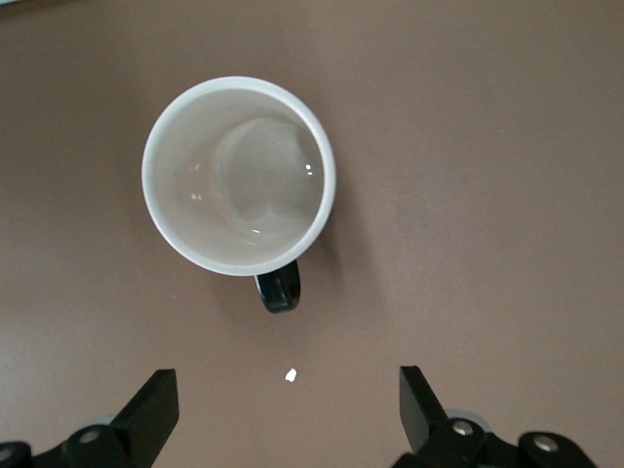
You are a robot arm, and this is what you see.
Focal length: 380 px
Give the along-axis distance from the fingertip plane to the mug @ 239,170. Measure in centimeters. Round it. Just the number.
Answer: 12
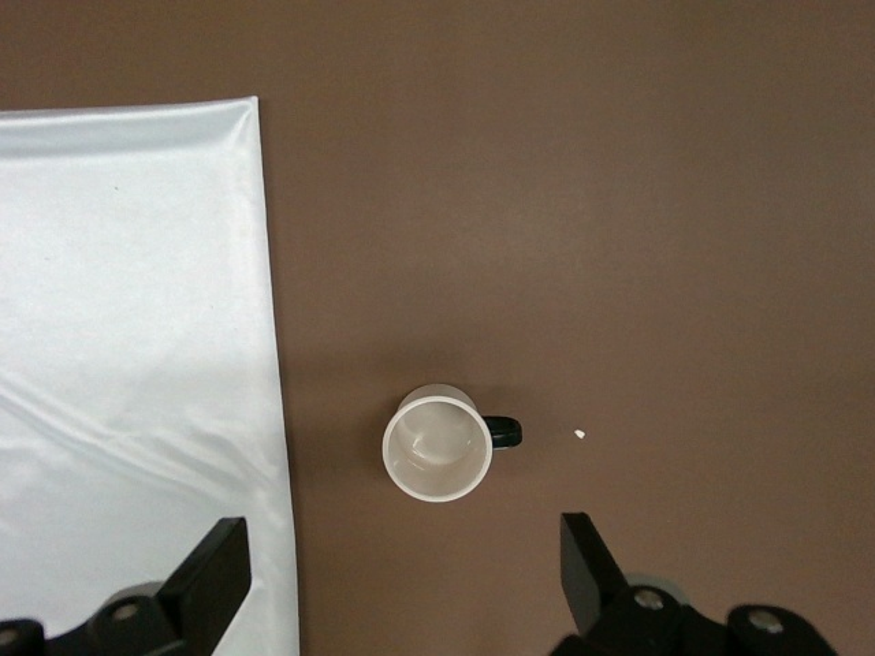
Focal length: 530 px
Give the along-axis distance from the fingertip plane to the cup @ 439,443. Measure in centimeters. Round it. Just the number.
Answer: 37
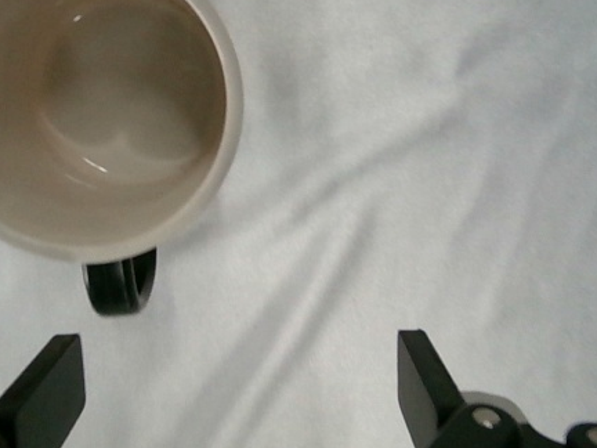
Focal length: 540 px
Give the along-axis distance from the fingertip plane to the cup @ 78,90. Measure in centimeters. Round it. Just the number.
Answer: 7
